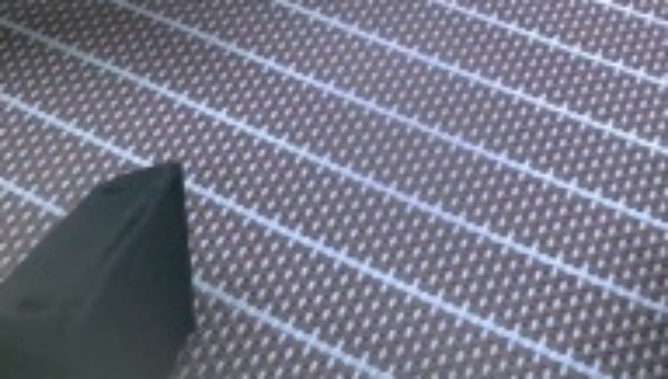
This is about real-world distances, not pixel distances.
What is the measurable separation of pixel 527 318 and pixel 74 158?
73 mm

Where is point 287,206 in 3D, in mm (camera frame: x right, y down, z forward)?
(-7, 3, 115)

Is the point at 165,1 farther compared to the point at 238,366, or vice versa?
the point at 165,1

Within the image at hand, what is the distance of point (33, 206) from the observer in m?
0.117

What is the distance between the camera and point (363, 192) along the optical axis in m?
0.116

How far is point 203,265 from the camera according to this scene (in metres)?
0.111

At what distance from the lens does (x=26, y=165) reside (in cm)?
12.1

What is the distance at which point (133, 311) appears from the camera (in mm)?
75

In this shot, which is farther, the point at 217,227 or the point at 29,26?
the point at 29,26

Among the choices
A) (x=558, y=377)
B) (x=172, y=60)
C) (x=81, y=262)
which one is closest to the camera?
(x=81, y=262)

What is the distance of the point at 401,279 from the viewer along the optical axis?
0.109 m

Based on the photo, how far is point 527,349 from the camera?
0.103 metres

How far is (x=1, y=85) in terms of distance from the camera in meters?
0.129

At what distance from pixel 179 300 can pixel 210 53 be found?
0.054 metres

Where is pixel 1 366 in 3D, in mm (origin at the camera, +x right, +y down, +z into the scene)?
(-27, 15, 64)

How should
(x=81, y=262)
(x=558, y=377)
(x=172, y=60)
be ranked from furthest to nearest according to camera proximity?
(x=172, y=60) → (x=558, y=377) → (x=81, y=262)

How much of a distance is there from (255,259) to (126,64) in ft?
0.142

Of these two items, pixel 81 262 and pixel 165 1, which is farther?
pixel 165 1

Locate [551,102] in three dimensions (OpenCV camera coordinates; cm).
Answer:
(3.6, -1.4, 12.2)

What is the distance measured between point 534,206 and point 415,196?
0.059 feet

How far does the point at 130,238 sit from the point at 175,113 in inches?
2.05

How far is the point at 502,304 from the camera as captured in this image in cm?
10.6

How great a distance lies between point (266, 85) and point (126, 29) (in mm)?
28
